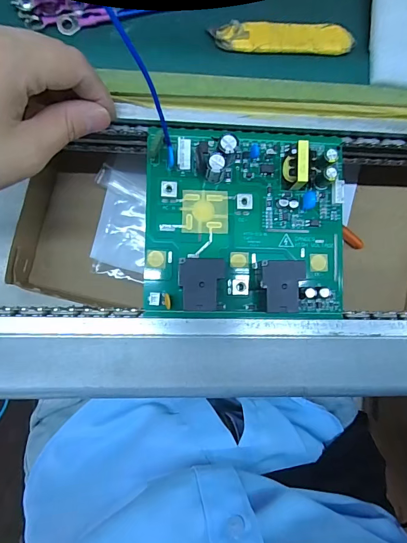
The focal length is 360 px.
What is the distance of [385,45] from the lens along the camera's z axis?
22.7cm

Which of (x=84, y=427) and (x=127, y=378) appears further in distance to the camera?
(x=84, y=427)

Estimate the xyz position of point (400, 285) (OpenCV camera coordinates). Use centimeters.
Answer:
(19.1, 1.4, 34.8)

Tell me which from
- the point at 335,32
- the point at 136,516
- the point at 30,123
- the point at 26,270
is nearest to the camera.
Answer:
the point at 30,123

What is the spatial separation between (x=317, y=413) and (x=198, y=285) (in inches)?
9.77

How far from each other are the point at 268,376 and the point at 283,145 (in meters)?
0.149

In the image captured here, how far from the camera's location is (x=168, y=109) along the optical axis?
227 mm

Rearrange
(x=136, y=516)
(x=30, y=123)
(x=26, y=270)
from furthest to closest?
(x=26, y=270)
(x=136, y=516)
(x=30, y=123)

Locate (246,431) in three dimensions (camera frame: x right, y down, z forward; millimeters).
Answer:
(37, 140, 313)

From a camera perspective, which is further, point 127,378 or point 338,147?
point 338,147

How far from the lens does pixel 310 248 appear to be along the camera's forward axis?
0.237 m

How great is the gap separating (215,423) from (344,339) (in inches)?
5.85

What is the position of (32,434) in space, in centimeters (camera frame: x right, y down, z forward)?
(-18.1, 17.3, 37.9)

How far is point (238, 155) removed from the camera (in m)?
0.236

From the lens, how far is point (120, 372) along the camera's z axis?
0.211 m

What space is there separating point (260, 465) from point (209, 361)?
16.2 cm

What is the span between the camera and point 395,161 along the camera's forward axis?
28.0cm

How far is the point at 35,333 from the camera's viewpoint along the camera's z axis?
21.4 cm

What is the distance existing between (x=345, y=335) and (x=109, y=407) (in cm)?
23.3

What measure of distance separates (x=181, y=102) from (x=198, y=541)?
25.8cm

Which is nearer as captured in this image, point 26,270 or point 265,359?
point 265,359

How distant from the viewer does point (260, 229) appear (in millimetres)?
235

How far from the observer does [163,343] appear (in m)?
0.214
